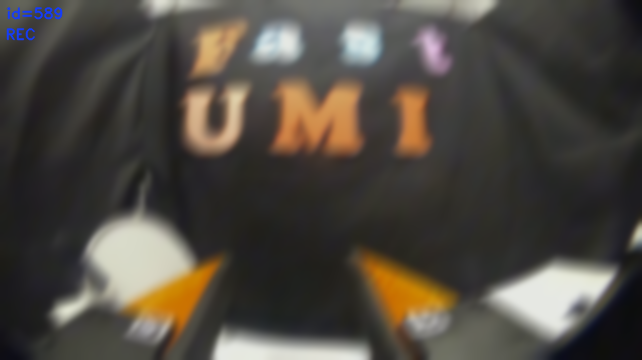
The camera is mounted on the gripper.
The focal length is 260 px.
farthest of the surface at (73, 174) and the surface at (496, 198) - The surface at (496, 198).
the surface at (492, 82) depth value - 44.9 inches.
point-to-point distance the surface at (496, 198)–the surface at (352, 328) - 42.1 inches.
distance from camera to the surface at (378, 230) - 44.4 inches.
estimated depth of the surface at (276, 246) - 44.6 inches.
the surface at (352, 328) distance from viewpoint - 45.5 inches.
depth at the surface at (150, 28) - 40.3 inches.
